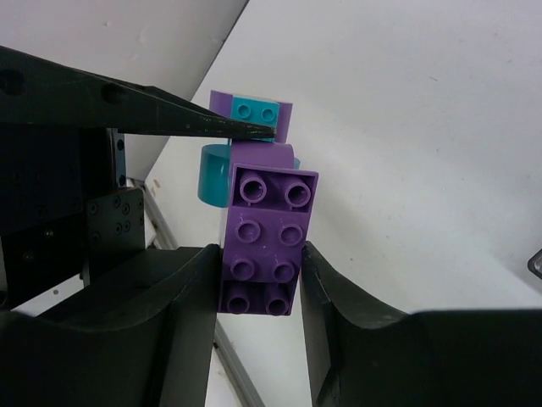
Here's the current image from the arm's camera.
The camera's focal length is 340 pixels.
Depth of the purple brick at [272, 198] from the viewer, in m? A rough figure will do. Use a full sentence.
The estimated depth of the purple brick at [272, 198] from the camera is 0.13 m.
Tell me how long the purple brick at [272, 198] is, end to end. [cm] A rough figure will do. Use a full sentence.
In real life, the purple brick at [272, 198] is about 6 cm long.
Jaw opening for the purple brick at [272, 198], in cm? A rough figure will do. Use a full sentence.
The purple brick at [272, 198] is approximately 3 cm in width.
